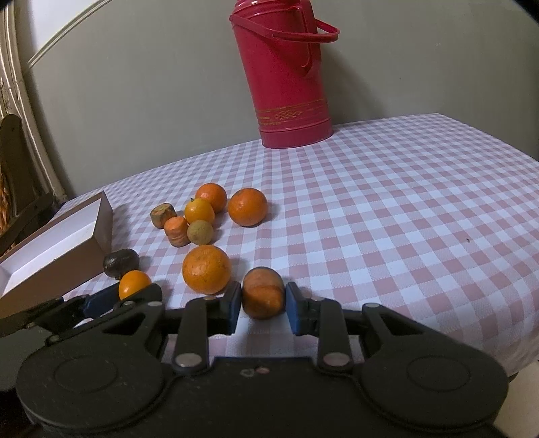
Q: How wide does the hand have to open to take the brownish-orange fruit at (248, 206)? Reply in plain English.
A: It's about 1.6 inches across.
Q: Work out how far the small orange at (133, 282) is from the camera's viewpoint. Reply in plain English.
A: Roughly 7.4 inches.
